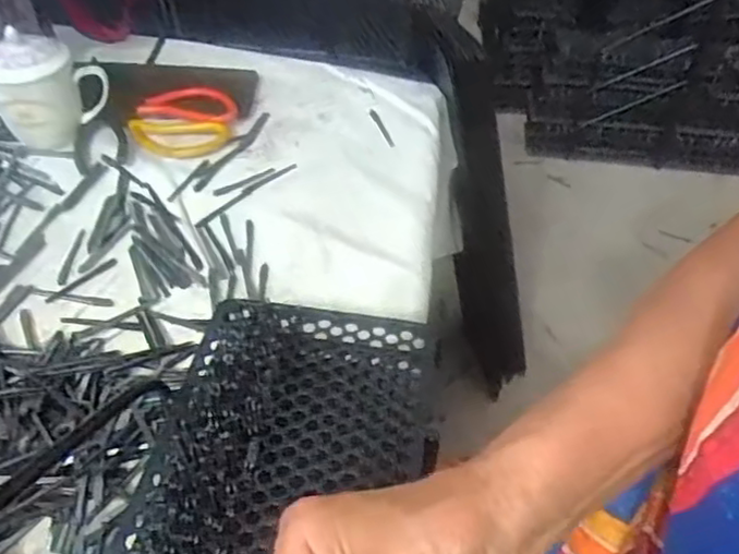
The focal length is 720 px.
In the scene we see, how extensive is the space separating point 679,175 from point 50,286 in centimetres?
148.4

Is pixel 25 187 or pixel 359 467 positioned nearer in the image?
pixel 359 467

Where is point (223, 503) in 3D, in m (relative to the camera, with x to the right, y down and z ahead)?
(-0.074, 0.115, 0.367)

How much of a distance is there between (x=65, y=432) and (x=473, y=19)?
2.179 meters

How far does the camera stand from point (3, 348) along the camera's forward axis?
1.761 ft

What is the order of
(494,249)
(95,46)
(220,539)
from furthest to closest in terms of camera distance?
(494,249) > (95,46) > (220,539)

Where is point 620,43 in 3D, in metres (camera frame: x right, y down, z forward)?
(0.572, -0.533, 1.640)

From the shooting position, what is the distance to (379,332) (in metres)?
0.461

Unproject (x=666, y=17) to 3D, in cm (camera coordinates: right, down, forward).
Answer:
(67.1, -58.4, 162.5)

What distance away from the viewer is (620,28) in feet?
5.415

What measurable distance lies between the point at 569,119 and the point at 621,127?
0.121 m

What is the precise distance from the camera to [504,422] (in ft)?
4.011

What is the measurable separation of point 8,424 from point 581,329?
1112 millimetres

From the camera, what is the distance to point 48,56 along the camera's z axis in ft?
2.240

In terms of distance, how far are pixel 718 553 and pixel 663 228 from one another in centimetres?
145.7

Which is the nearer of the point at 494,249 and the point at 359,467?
the point at 359,467

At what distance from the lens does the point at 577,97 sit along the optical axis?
1.684 meters

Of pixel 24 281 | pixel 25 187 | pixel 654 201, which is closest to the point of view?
pixel 24 281

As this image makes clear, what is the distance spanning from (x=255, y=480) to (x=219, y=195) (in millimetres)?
362

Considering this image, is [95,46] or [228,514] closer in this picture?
[228,514]

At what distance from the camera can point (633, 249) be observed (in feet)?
5.231

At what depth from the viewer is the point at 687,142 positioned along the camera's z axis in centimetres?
168.8

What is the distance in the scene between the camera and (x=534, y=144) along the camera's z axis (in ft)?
5.709
